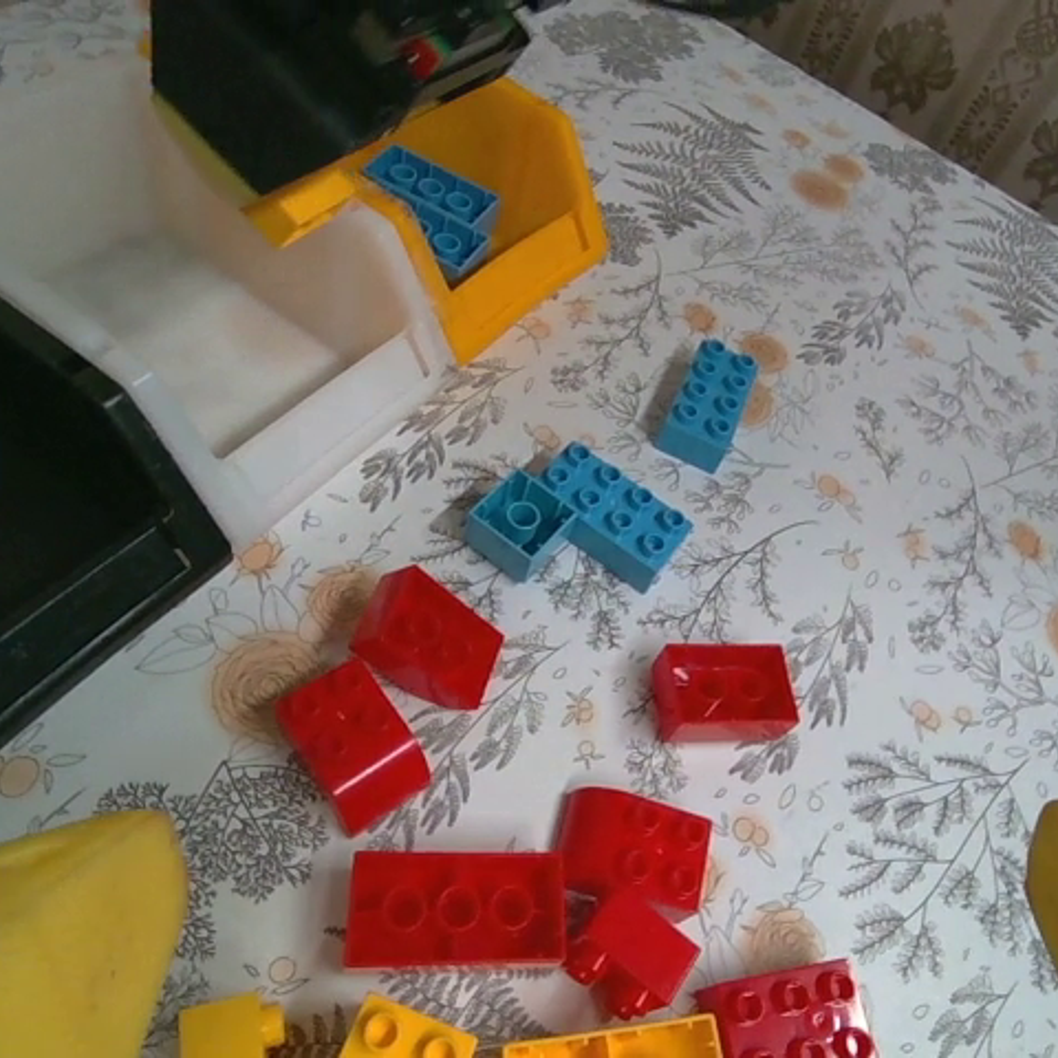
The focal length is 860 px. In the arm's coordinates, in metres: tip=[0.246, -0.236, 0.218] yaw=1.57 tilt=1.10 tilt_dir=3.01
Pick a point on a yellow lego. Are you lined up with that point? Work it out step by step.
Yellow lego: at (239, 1026)
Where the gripper would land if lowered vertically: (462, 1028)
Gap right in the image: about -0.056 m
Gap up in the image: about 0.001 m
Image right, in the arm's axes = (cos(yaw), sin(yaw)) = (cos(1.57), sin(1.57)) = (0.001, 1.000)
Image up, in the arm's axes = (-sin(yaw), cos(yaw)) = (-1.000, 0.001)
Move = gap right * image right + gap up * image up = -0.056 * (0.001, 1.000) + 0.001 * (-1.000, 0.001) = (-0.001, -0.056) m
Target = tip + move = (0.246, -0.236) + (-0.001, -0.056) = (0.245, -0.292) m
Length of the move = sqrt((-0.001)^2 + (-0.056)^2) = 0.056 m
Lined up (within 0.02 m)? 0.056 >= 0.02, so no
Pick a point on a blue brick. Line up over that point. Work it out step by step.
Blue brick: at (699, 428)
Where the gripper would land if lowered vertically: (462, 1028)
Gap right in the image: about 0.091 m
Gap up in the image: about 0.241 m
Image right, in the arm's axes = (cos(yaw), sin(yaw)) = (cos(1.57), sin(1.57)) = (0.001, 1.000)
Image up, in the arm's axes = (-sin(yaw), cos(yaw)) = (-1.000, 0.001)
Move = gap right * image right + gap up * image up = 0.091 * (0.001, 1.000) + 0.241 * (-1.000, 0.001) = (-0.241, 0.091) m
Target = tip + move = (0.246, -0.236) + (-0.241, 0.091) = (0.005, -0.145) m
Length of the move = sqrt((-0.241)^2 + 0.091^2) = 0.258 m
Lined up to begin with (within 0.02 m)? 0.258 >= 0.02, so no
